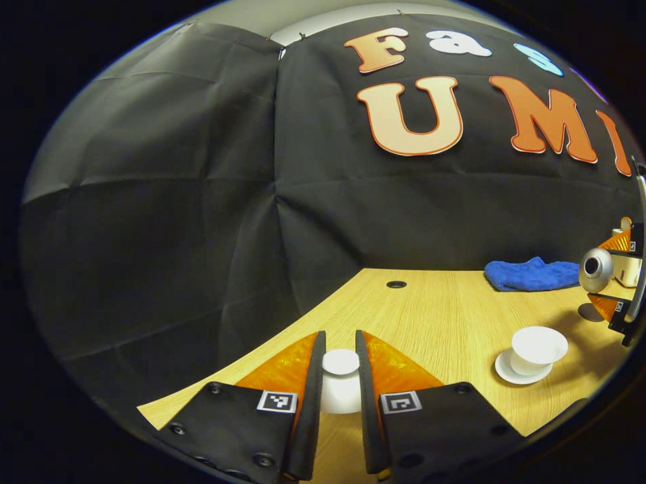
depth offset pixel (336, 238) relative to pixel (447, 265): 14.4 cm
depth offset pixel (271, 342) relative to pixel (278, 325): -41.0 cm
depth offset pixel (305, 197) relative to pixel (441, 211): 16.4 cm
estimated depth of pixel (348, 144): 63.9 cm
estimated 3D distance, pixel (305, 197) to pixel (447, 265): 53.4 cm
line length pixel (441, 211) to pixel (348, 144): 38.0 cm
